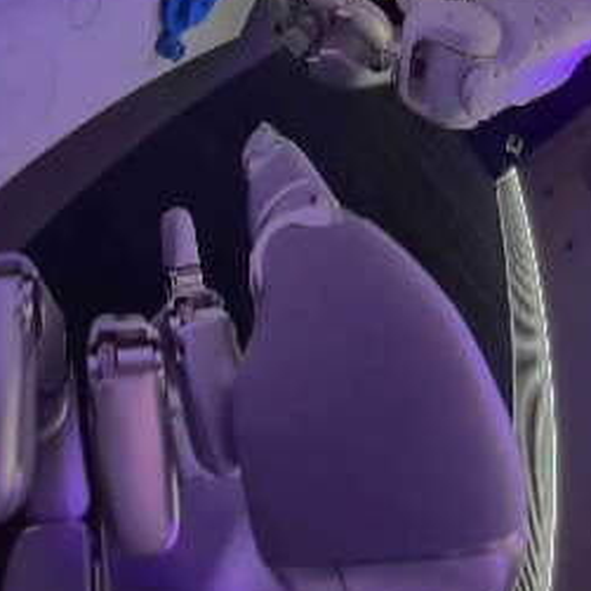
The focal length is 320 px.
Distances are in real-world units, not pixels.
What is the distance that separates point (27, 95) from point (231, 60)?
341mm

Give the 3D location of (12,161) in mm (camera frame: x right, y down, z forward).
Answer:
(-184, -71, 147)

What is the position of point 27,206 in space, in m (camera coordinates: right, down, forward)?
(-0.223, -0.059, 0.200)

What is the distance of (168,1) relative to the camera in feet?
0.591

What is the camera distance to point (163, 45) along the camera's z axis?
0.216 meters

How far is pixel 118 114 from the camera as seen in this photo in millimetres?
253

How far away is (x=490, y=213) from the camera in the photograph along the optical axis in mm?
1986

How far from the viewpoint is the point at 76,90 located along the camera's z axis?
16.8 centimetres

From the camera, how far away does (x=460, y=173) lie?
1.863 metres

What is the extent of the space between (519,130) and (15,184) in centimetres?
315.4

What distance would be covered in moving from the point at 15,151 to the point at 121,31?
0.099 meters

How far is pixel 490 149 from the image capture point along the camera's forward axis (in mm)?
2281

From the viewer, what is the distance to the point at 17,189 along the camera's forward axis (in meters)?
0.178

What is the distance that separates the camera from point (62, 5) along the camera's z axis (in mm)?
112

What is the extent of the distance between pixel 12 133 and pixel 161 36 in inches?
5.41

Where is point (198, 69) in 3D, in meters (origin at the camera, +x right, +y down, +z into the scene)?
(-0.115, -0.225, 0.340)
